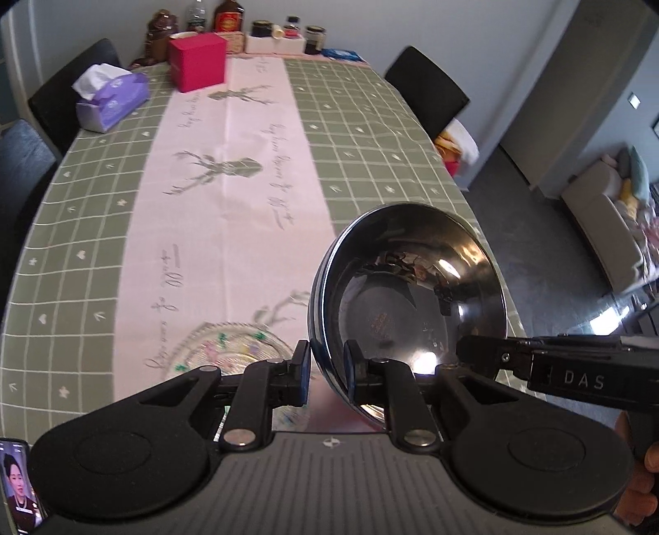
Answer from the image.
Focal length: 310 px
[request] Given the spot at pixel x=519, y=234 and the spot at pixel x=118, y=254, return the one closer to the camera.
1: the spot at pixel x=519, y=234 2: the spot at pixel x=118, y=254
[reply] 2: the spot at pixel x=118, y=254
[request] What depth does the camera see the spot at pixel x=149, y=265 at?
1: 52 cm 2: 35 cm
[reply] 2: 35 cm
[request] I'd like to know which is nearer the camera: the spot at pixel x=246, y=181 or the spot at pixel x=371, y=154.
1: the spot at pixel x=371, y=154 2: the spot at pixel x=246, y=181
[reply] 2: the spot at pixel x=246, y=181
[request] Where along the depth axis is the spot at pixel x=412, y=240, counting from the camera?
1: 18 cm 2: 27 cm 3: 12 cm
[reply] 1: 18 cm
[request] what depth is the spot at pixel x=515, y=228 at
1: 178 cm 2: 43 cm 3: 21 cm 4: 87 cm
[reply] 1: 178 cm
